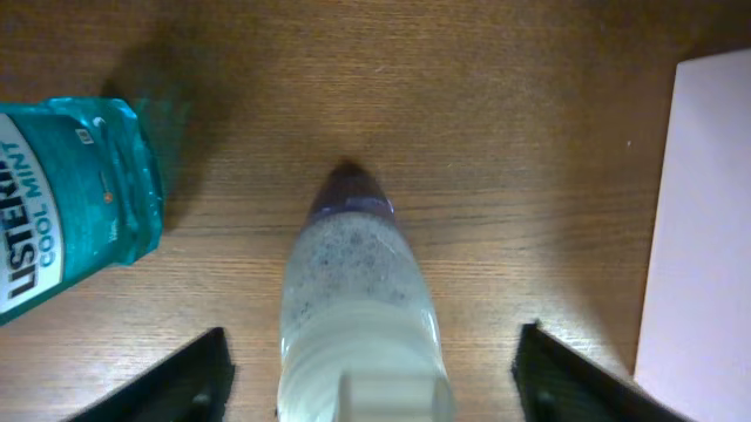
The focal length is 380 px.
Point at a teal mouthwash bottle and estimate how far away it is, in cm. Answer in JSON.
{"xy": [82, 205], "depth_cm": 13.7}
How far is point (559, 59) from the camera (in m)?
0.19
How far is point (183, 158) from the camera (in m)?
0.19
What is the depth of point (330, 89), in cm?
19.0
